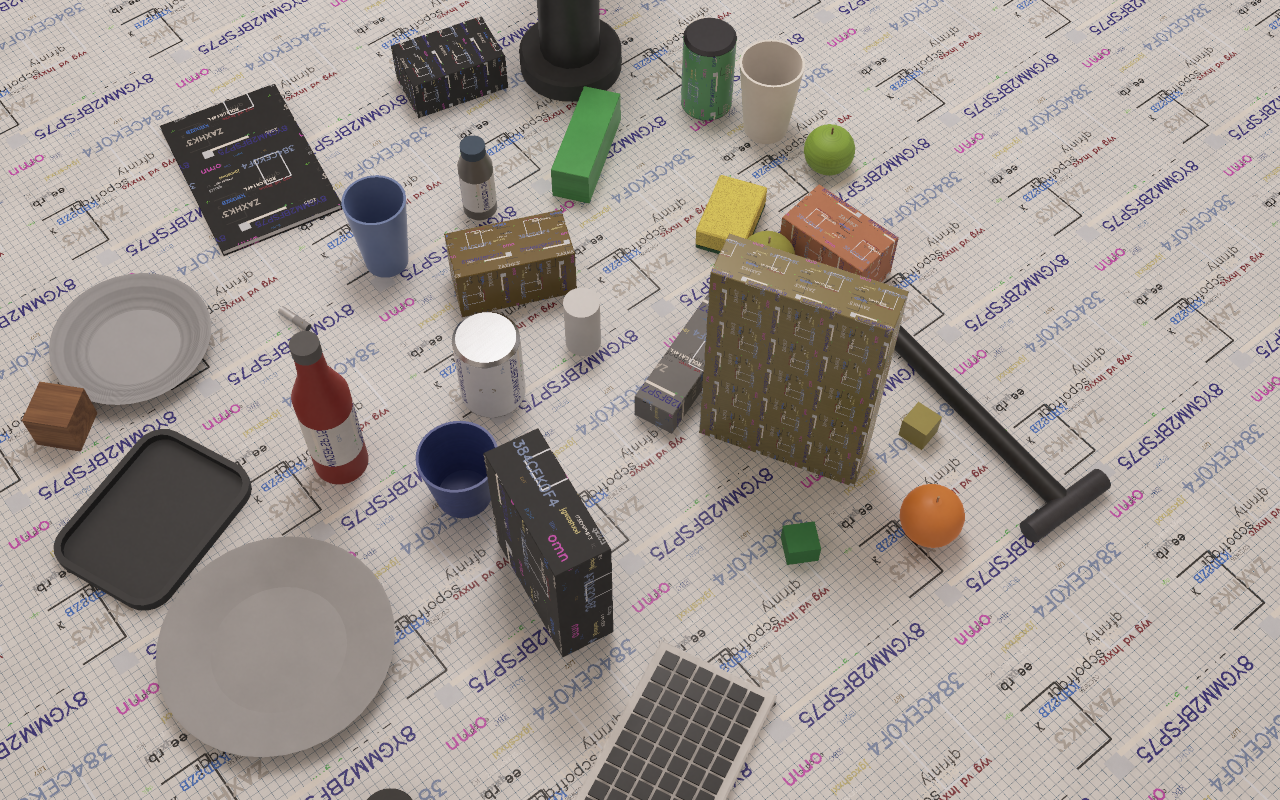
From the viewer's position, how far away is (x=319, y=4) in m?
2.093

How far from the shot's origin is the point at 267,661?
1582mm

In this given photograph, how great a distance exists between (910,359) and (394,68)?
0.788 meters

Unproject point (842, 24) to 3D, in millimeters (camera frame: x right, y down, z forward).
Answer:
(272, -505, 2077)

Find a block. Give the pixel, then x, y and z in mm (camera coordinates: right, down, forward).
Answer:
(800, 543), at (169, 151, 1630)

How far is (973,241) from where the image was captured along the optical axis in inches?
74.06

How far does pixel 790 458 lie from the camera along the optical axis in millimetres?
1701

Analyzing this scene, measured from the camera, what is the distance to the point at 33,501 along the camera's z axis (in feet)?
5.528

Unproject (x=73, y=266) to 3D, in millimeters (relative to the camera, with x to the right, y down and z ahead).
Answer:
(-680, -160, 1856)

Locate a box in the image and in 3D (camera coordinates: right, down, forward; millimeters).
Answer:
(839,235), at (232, -191, 1795)

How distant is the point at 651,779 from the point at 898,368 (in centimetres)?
56.9

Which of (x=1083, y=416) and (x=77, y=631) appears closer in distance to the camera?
(x=77, y=631)

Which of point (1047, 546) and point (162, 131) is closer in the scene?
point (1047, 546)

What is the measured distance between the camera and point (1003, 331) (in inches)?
71.27

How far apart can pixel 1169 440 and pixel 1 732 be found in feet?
4.194

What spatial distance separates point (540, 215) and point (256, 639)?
1.898ft

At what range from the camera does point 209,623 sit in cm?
160.1

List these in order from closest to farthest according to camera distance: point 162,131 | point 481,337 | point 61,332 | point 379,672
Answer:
point 379,672 → point 481,337 → point 61,332 → point 162,131

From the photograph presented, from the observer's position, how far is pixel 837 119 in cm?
198.6
